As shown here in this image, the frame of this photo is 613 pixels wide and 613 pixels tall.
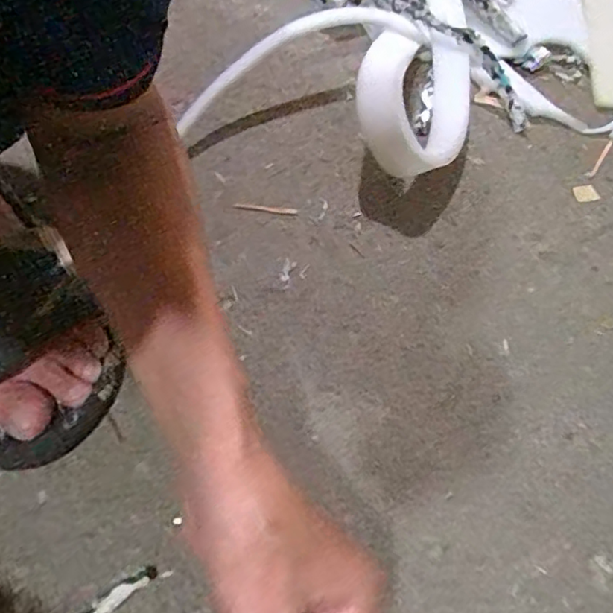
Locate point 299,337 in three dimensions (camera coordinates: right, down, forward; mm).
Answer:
(-5, 23, 467)

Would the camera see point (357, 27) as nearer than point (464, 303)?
No

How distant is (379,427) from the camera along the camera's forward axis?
0.432 m

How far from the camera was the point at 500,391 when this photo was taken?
1.435ft

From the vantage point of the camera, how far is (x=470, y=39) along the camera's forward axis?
0.548 m

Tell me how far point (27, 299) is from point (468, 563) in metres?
0.341

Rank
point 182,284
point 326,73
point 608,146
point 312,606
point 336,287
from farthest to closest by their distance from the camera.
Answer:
point 326,73 → point 608,146 → point 336,287 → point 182,284 → point 312,606

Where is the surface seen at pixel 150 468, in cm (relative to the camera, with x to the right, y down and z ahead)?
(-10.2, 10.6, 42.8)

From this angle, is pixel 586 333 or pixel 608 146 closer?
pixel 586 333

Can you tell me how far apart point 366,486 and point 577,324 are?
0.210m

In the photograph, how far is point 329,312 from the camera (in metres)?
0.475

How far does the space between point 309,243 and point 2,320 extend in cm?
23.0

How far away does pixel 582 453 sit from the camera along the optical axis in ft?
1.357

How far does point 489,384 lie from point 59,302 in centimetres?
31.6

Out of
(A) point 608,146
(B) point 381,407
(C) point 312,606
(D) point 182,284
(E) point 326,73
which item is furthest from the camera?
(E) point 326,73

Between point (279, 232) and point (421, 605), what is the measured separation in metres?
0.294

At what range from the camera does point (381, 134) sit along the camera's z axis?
1.546 feet

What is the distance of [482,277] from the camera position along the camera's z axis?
0.485 metres

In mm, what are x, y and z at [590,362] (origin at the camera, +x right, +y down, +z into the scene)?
(217, 43, 441)

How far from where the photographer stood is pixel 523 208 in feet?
1.685

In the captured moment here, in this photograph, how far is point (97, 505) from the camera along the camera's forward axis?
0.420m

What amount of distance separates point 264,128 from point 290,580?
0.426m

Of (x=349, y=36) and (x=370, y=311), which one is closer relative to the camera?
(x=370, y=311)
